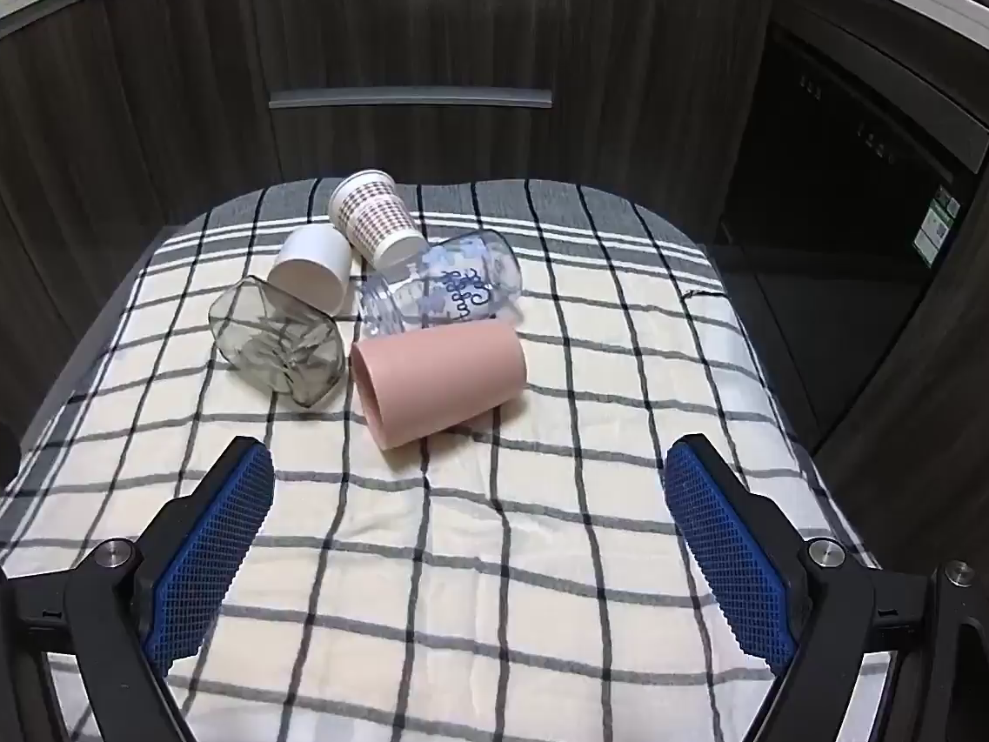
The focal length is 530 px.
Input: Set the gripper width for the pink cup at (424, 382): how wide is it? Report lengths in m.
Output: 0.065 m
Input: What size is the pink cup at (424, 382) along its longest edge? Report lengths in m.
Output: 0.125 m
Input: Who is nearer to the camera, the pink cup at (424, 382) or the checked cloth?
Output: the checked cloth
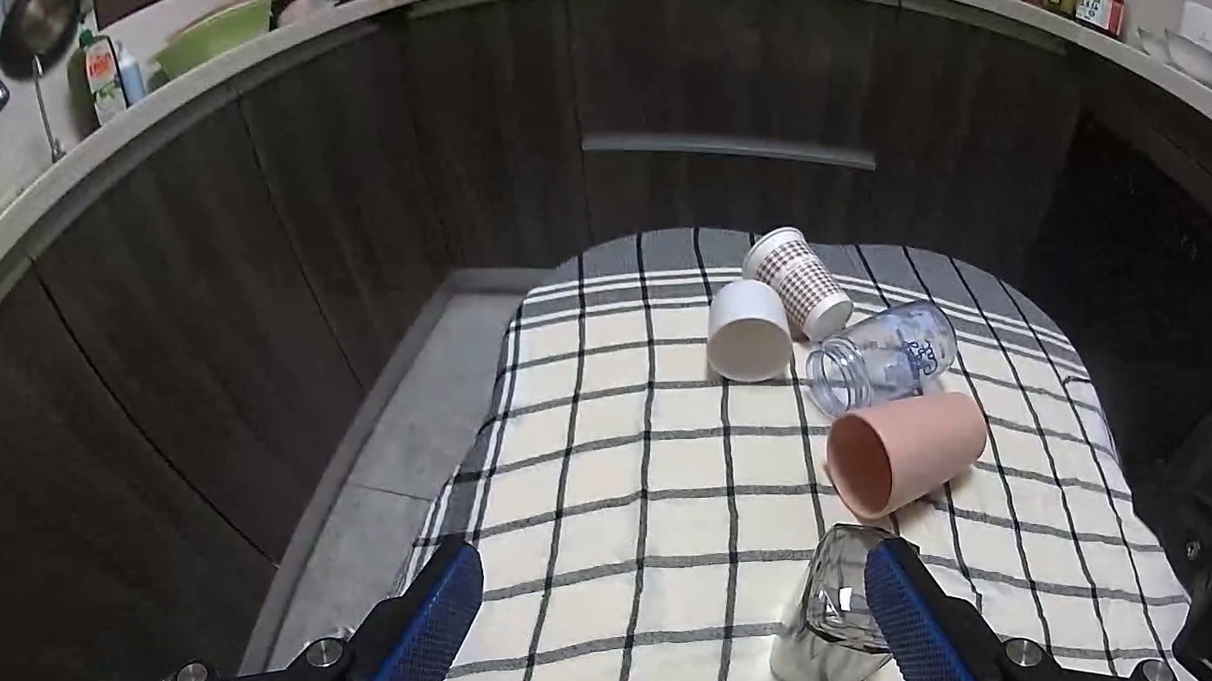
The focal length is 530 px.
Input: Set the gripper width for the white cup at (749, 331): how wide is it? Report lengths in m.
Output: 0.063 m
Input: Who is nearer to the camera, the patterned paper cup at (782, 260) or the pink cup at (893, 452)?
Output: the pink cup
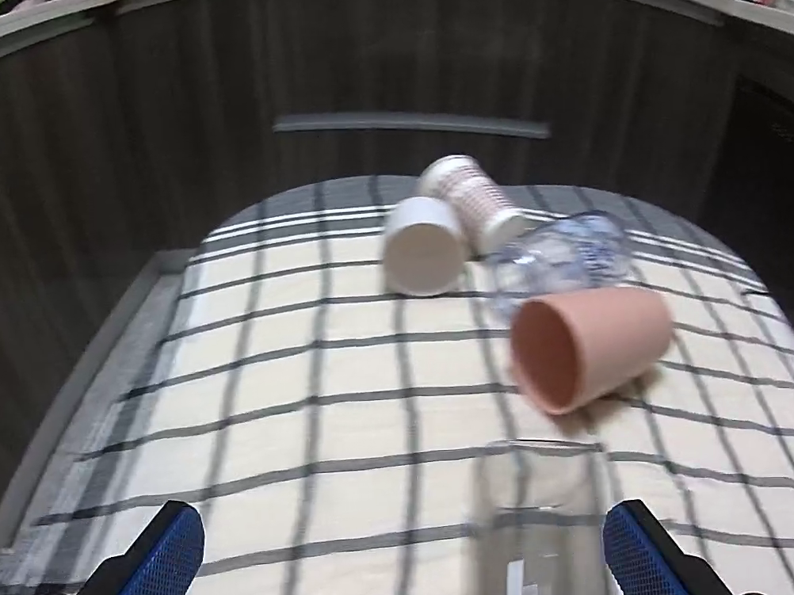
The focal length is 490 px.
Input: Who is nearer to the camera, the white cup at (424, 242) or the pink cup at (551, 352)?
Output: the pink cup
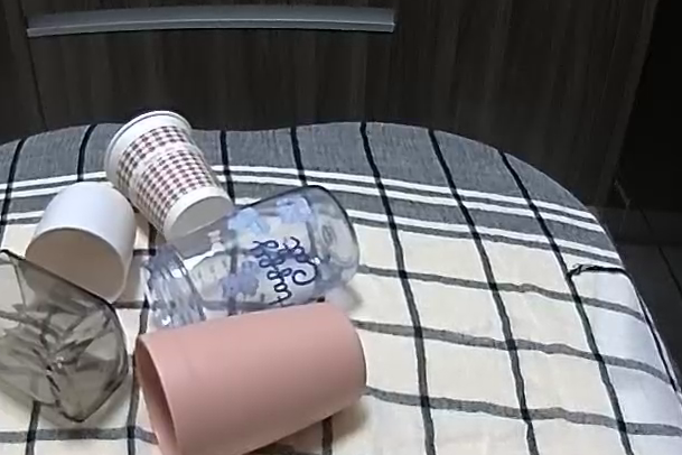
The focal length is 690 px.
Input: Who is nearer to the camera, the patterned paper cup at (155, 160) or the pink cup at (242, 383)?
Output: the pink cup
